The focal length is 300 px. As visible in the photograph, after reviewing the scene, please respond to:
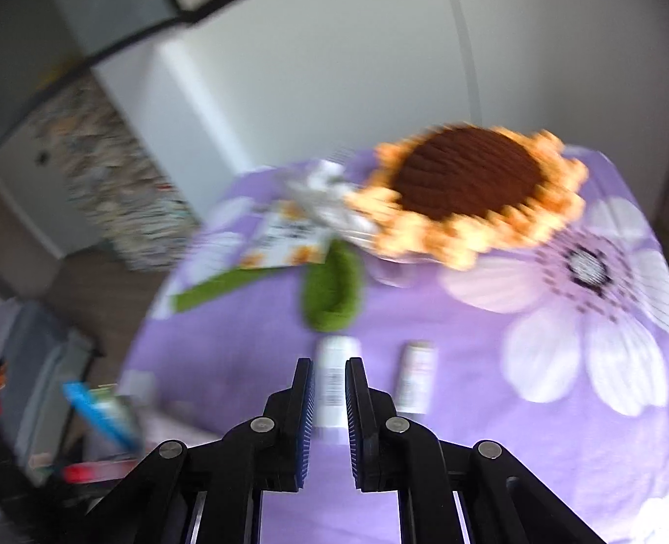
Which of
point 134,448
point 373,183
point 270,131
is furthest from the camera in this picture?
point 270,131

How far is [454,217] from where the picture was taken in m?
0.20

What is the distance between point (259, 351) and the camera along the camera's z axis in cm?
25.2

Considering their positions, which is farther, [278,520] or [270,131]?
[270,131]

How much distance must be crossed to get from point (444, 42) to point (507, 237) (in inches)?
17.56

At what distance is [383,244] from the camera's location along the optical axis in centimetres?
22.0

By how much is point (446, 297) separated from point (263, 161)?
626 millimetres

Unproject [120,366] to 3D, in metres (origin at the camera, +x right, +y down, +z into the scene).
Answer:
(-0.963, 0.411, 1.060)

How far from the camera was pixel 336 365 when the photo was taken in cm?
20.3

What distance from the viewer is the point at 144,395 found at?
259mm

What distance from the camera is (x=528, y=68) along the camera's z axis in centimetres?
37.0

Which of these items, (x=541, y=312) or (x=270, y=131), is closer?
(x=541, y=312)

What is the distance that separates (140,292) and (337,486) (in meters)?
1.56

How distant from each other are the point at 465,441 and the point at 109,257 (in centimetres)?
246.2

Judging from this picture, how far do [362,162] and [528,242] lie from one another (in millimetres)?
263

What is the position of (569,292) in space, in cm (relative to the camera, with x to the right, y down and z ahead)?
(18.9, 1.3, 18.9)

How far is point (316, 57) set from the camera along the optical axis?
1.545 feet

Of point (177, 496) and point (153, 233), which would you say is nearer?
point (177, 496)

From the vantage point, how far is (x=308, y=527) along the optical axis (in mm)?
146

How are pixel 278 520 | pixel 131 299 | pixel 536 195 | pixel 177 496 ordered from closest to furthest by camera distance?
pixel 177 496 → pixel 278 520 → pixel 536 195 → pixel 131 299

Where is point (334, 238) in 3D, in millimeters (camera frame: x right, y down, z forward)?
(0, -28, 257)

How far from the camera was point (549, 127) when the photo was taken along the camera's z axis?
0.44m

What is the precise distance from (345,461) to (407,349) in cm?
9.1
